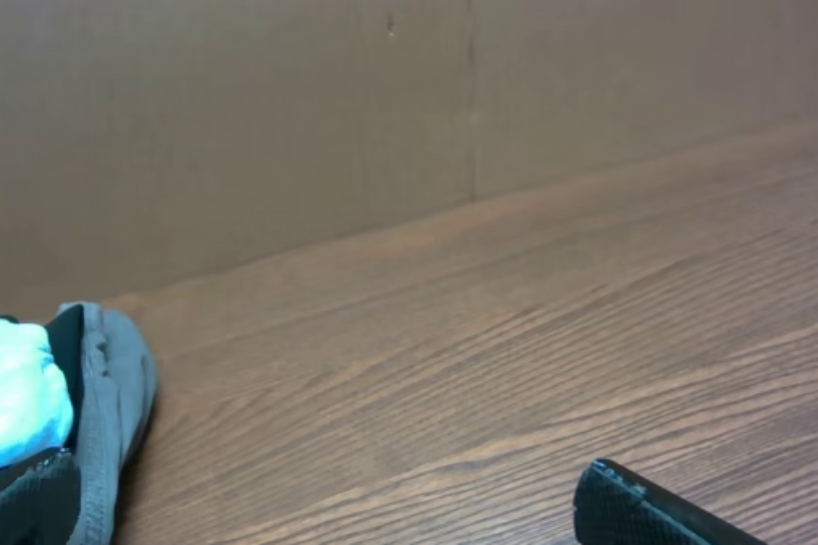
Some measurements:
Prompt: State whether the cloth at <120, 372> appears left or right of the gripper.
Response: left

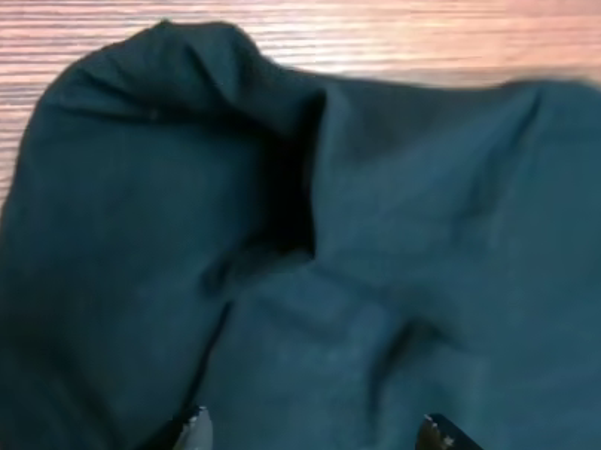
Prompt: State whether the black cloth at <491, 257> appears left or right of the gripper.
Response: right

